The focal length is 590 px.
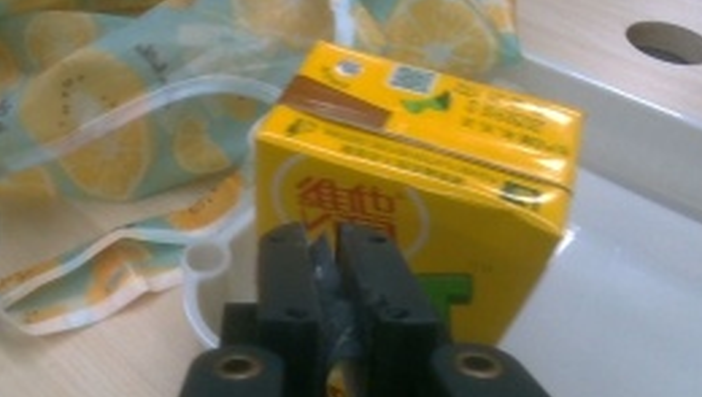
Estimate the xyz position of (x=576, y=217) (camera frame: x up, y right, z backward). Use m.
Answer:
(-0.009, 0.099, -0.279)

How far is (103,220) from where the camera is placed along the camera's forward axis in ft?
0.802

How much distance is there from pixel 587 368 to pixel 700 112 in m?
0.192

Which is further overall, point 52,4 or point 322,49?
point 52,4

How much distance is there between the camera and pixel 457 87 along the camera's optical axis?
14.6cm

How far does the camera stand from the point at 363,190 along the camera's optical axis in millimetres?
122

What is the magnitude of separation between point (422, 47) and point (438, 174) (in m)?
0.138

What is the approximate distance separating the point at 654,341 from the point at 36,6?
332 mm

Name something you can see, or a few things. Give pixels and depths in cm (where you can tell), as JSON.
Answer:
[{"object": "white tray", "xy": [670, 322], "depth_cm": 24.4}, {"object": "yellow drink carton", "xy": [430, 163], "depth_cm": 12.8}, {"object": "crumpled cloth bag", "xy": [31, 82]}]

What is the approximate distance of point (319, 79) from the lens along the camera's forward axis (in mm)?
144

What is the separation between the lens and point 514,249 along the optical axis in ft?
0.420

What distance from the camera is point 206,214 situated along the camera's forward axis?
9.69 inches

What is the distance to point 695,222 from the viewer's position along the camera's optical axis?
0.284 metres

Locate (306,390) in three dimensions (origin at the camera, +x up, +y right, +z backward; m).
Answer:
(-0.025, -0.006, -0.076)

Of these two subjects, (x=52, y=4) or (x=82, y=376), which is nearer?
(x=82, y=376)

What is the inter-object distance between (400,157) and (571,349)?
0.140 m

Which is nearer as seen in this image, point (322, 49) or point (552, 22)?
point (322, 49)

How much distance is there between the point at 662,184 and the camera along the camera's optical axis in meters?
0.290
